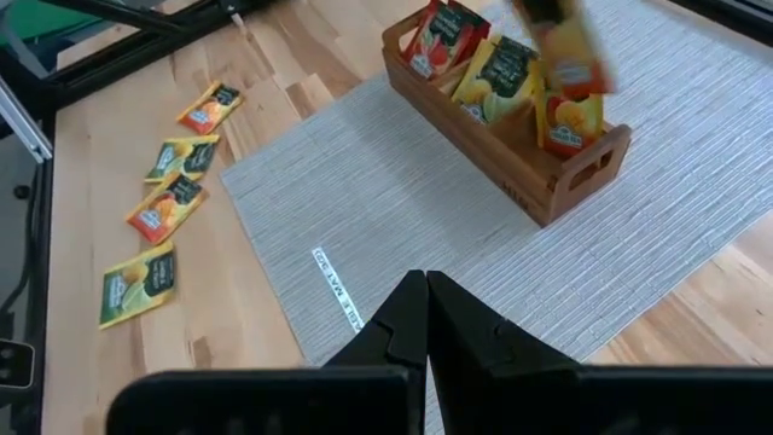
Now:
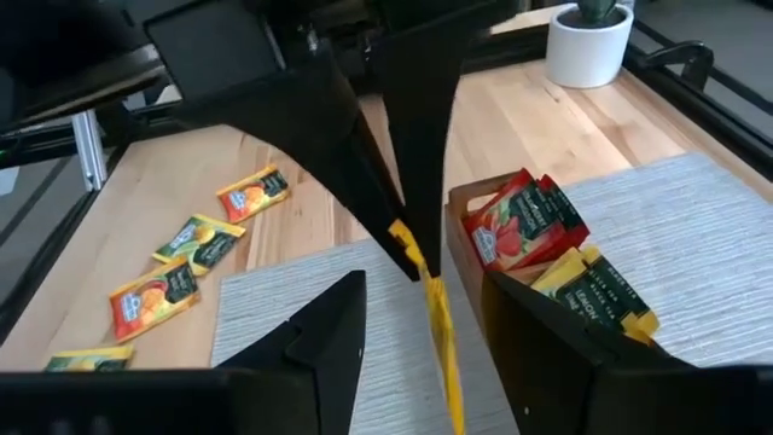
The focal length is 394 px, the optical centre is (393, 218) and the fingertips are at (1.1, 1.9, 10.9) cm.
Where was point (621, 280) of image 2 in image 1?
[519, 46]
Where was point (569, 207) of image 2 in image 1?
[472, 12]
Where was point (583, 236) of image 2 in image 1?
[487, 28]
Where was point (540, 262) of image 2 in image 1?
[464, 59]
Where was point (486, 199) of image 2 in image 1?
[411, 34]
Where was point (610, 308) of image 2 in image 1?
[516, 64]
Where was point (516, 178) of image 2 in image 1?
[429, 8]
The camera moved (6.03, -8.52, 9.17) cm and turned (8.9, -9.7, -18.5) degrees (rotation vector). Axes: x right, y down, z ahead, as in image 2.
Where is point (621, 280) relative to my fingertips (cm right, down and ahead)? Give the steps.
In image 1: (519, 46)
Lens distortion: small
Without the rotation = (519, 46) rotated by (-8.9, 9.7, 18.5) degrees = (630, 163)
Disparity in y = 163 - 280 = -117 px
Pixels from centre = 163 - 218 = -55 px
Depth = (focal length * move down - pixels from centre * move ahead) / disparity = (394 * (-8.52) - (-55) * 9.17) / (-117) = (-3356.88 - (-504.35)) / (-117) = -2852.53 / (-117) = 24.4 cm
Right of the camera ~ 14.3 cm
Down from the camera ~ 3.9 cm
Offset = (right, down, depth) - fingertips = (14.3, 3.9, 24.4) - (1.1, 1.9, 10.9) = (13.2, 2.0, 13.5) cm
Between the fingers? no
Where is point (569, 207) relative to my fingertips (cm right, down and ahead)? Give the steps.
In image 1: (472, 12)
Lens distortion: small
Without the rotation = (472, 12) rotated by (-8.9, 9.7, 18.5) degrees = (589, 119)
Disparity in y = 119 - 207 = -88 px
Pixels from centre = 119 - 218 = -99 px
Depth = (focal length * move down - pixels from centre * move ahead) / disparity = (394 * (-8.52) - (-99) * 9.17) / (-88) = (-3356.88 - (-907.83)) / (-88) = -2449.05 / (-88) = 27.8 cm
Right of the camera = (x - centre x) * depth / focal length = (569 - 393) * 27.8 / 394 = 12.4 cm
Down from the camera = (y - centre y) * depth / focal length = (207 - 218) * 27.8 / 394 = -0.8 cm
Offset = (right, down, depth) - fingertips = (12.4, -0.8, 27.8) - (1.1, 1.9, 10.9) = (11.3, -2.7, 16.9) cm
Between the fingers? no
